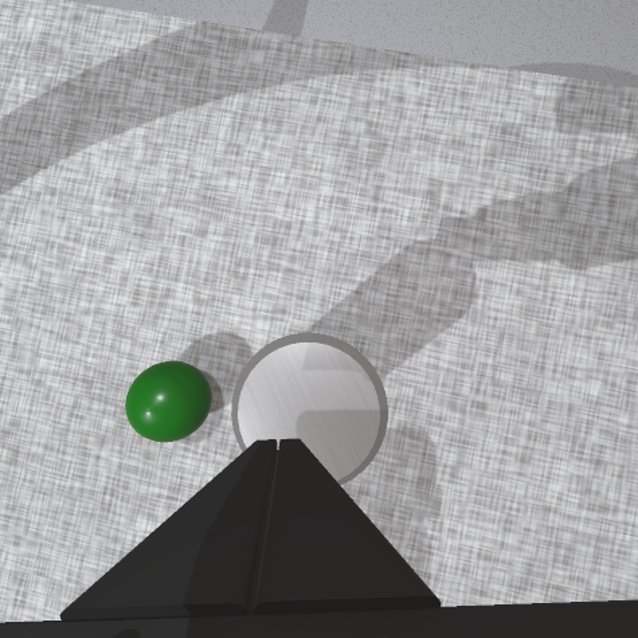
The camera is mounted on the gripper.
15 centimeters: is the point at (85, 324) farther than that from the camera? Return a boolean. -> true
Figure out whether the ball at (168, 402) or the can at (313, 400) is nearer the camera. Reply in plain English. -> The can is in front.
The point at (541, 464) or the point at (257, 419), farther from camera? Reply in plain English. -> That's the point at (541, 464).
